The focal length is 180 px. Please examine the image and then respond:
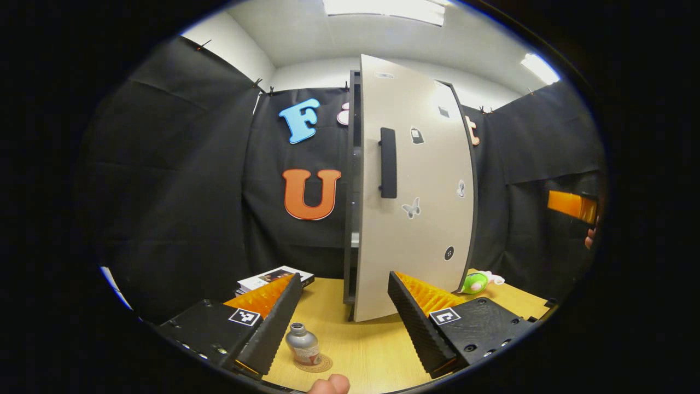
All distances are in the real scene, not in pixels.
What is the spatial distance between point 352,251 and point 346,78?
1.469 metres

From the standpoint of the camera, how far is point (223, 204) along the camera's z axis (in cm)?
72.0

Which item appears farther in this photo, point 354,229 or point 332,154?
point 332,154

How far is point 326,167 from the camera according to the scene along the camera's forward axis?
904mm

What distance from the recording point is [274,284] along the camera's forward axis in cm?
11.3

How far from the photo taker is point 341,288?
2.230 ft

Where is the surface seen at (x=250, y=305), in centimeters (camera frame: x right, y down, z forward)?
(-6.2, 7.8, 7.7)

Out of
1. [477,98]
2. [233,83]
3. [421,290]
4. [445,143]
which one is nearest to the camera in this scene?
[421,290]

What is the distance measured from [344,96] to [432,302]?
130.9cm

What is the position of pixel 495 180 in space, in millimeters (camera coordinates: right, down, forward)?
(1086, -138, 945)

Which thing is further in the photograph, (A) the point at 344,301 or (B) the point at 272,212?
(B) the point at 272,212

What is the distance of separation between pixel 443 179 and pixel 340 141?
0.721 metres

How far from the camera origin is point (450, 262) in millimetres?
360

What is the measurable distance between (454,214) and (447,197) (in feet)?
0.180

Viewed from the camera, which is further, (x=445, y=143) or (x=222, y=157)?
(x=222, y=157)

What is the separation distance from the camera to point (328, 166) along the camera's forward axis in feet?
2.971

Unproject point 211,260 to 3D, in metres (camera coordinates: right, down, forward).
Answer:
(-0.685, 0.361, 0.622)

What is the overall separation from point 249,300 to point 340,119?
109.6 cm

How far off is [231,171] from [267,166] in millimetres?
210

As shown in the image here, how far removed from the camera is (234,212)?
0.774 metres

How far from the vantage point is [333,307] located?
51.6cm

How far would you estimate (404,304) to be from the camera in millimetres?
98

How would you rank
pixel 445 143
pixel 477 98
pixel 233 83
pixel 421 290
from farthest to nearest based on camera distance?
pixel 477 98
pixel 233 83
pixel 445 143
pixel 421 290
